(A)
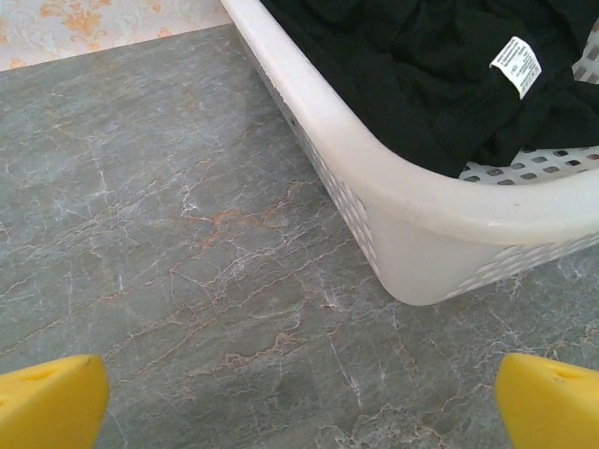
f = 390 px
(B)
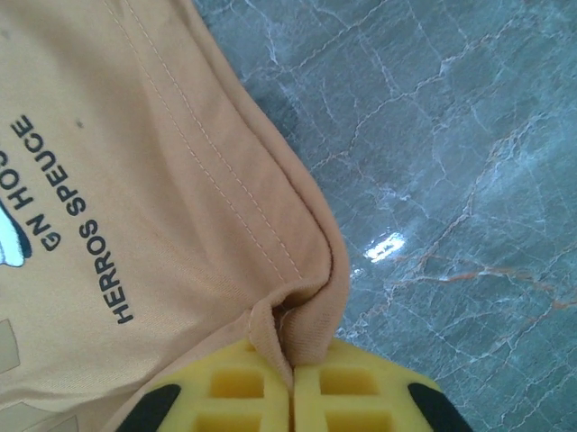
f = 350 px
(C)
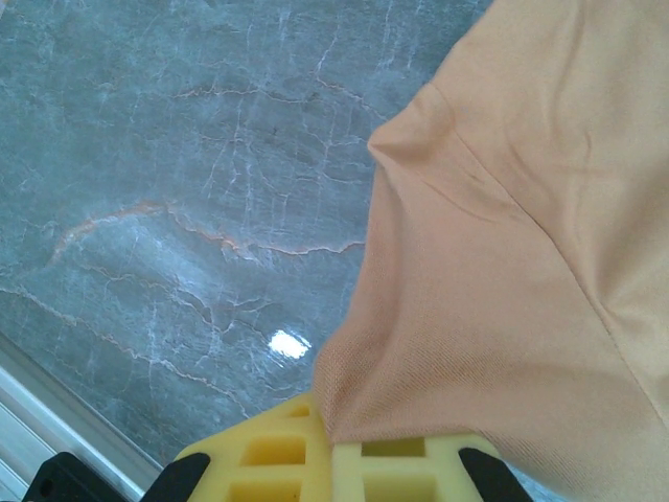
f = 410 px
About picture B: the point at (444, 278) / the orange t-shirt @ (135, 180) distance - 12.9 centimetres
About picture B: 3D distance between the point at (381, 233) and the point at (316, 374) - 8.5 centimetres
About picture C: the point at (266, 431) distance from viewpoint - 7.0 centimetres
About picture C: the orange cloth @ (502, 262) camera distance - 14.4 centimetres
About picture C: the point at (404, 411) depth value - 7.5 centimetres
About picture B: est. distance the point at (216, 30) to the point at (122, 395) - 14.3 centimetres
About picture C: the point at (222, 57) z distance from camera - 19.6 centimetres
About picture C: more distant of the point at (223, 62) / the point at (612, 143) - The point at (223, 62)
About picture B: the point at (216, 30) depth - 12.0 centimetres
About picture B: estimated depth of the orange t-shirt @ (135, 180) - 12.3 centimetres
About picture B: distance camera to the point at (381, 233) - 14.3 centimetres
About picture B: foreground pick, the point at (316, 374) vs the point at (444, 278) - The point at (316, 374)
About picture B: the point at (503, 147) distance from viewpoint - 13.9 centimetres
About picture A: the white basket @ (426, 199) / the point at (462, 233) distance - 0.9 centimetres
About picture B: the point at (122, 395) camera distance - 13.9 centimetres
